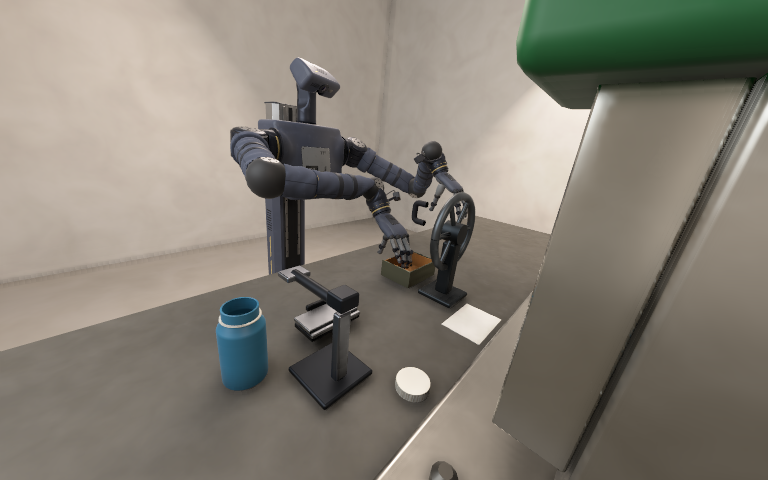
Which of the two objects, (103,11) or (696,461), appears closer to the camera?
(696,461)

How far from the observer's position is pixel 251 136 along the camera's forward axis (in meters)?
0.792

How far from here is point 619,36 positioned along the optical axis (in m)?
0.141

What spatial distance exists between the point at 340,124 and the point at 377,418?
139.28 inches

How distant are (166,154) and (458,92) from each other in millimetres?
2963

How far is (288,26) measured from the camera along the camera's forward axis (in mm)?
2658

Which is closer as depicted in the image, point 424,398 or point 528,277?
point 424,398

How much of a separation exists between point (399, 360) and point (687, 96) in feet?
1.567

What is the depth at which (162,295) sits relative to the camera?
6.135ft

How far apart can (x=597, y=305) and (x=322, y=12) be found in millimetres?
3704

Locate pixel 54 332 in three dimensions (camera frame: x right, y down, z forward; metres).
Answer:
(-1.780, 0.500, 1.464)

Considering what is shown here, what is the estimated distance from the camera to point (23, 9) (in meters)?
1.585

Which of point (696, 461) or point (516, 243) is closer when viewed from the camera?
point (696, 461)

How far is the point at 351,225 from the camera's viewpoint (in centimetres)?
386.4

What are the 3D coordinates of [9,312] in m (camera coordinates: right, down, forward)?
(-2.172, 0.421, 1.572)

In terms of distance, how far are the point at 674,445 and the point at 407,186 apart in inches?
44.53

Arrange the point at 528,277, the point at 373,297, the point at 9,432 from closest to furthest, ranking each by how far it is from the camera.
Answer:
the point at 9,432 → the point at 373,297 → the point at 528,277

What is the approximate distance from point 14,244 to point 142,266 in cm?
66.5

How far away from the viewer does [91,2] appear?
175.6cm

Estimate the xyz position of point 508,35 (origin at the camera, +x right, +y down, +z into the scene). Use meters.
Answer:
(1.230, -2.020, 2.676)

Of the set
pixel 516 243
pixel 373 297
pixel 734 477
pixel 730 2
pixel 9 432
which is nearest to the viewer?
pixel 730 2

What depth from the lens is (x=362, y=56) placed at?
338.0cm

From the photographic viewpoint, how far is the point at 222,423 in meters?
0.359
